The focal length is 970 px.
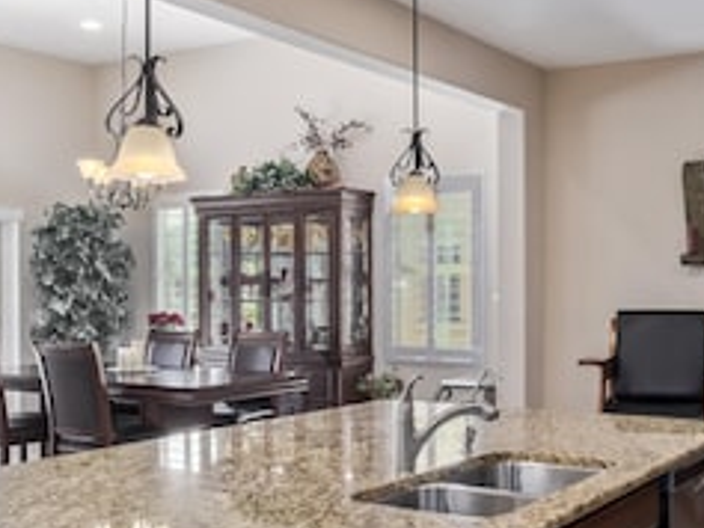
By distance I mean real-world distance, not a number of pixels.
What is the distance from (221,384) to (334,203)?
182cm

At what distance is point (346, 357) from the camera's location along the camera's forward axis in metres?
6.48

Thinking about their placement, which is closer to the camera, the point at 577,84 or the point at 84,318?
the point at 577,84

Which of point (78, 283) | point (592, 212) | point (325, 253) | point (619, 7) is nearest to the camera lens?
point (619, 7)

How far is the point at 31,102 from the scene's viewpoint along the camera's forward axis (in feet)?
27.3

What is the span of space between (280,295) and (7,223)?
263 centimetres

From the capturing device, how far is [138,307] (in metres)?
8.40

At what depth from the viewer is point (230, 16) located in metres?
3.62

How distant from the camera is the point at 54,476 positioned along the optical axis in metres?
2.37

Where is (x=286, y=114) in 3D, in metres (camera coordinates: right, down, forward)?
(-0.45, -1.11, 7.43)

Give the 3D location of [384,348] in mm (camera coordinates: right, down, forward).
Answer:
(246, 584, 6688)

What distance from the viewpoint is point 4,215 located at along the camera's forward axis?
320 inches

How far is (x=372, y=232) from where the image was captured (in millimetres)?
6762

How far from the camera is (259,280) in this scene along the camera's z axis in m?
6.96

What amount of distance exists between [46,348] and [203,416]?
33.7 inches

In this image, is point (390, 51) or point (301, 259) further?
point (301, 259)

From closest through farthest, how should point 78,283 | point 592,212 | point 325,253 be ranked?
point 592,212, point 325,253, point 78,283

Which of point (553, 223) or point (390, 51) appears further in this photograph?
point (553, 223)

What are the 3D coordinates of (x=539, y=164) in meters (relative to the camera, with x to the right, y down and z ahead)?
(1.10, -0.58, 5.58)

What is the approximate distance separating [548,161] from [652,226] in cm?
76

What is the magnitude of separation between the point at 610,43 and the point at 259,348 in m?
2.72

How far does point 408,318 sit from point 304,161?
1.48 metres

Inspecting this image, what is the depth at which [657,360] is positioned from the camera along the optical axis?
16.0 feet
